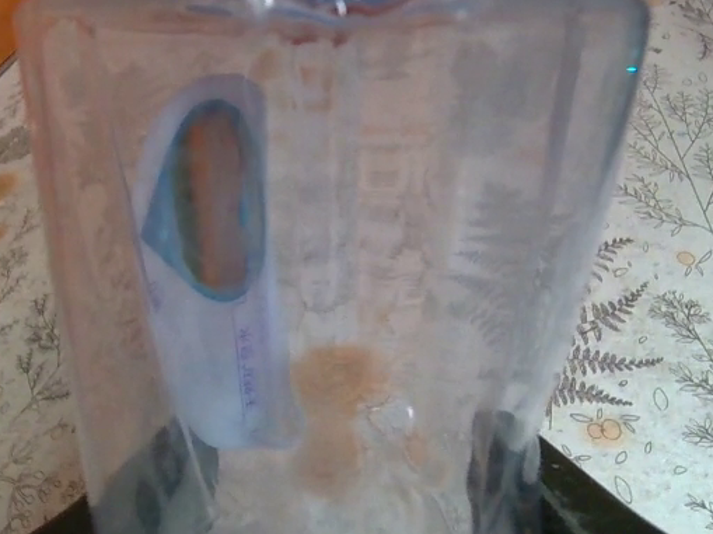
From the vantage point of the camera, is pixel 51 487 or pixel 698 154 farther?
pixel 698 154

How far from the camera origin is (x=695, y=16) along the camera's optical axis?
412 millimetres

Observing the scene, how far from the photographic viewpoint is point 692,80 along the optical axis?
0.367 metres

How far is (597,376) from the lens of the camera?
0.253m

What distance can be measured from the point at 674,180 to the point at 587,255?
0.266 ft

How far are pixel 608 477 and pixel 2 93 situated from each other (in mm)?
608

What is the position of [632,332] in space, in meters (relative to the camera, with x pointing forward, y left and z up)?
(0.263, -0.130, -0.031)

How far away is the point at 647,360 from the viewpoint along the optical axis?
25.4 centimetres

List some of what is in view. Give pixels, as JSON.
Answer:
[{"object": "clear tinted bottle", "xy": [349, 334]}]

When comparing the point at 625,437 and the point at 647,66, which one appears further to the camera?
the point at 647,66

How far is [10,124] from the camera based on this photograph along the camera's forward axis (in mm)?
486

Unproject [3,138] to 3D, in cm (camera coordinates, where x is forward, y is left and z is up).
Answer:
(47.2, 31.8, 11.6)

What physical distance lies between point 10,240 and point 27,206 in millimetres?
34

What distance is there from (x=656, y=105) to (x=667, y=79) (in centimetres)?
3.1

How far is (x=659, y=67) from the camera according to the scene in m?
0.381

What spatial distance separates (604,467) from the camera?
0.229 metres

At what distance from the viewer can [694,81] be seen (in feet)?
1.201

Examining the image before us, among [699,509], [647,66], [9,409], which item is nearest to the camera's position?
[699,509]
